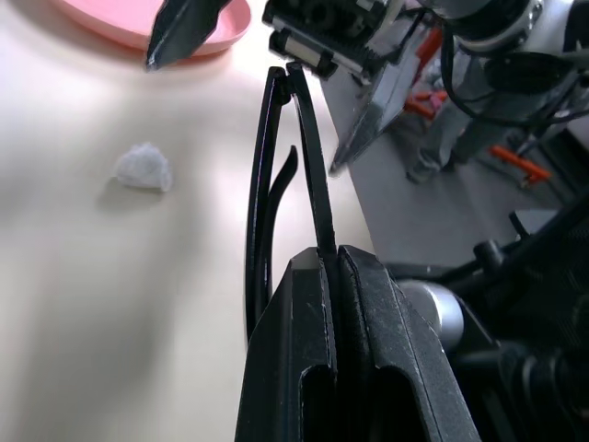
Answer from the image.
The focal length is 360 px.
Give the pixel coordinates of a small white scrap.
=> (143, 169)
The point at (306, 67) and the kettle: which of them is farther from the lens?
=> No kettle in view, so I can't say.
